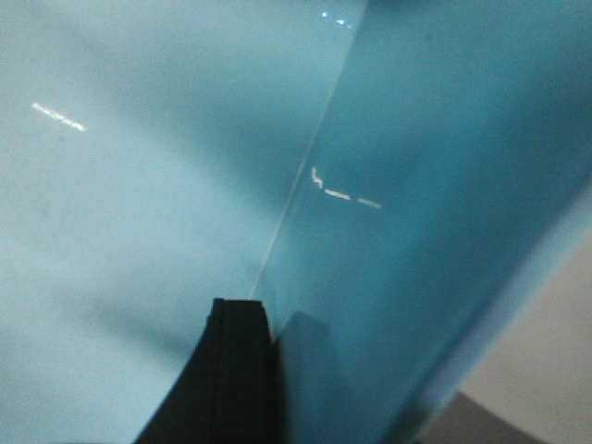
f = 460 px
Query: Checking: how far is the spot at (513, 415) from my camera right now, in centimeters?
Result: 17.8 centimeters
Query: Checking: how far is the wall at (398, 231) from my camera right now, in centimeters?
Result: 6.9 centimeters
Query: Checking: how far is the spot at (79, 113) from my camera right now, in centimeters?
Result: 14.3 centimeters
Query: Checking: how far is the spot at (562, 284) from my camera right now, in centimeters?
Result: 16.1 centimeters
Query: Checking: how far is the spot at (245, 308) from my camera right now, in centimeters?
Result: 10.3 centimeters
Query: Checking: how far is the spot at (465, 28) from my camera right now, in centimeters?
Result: 7.1 centimeters
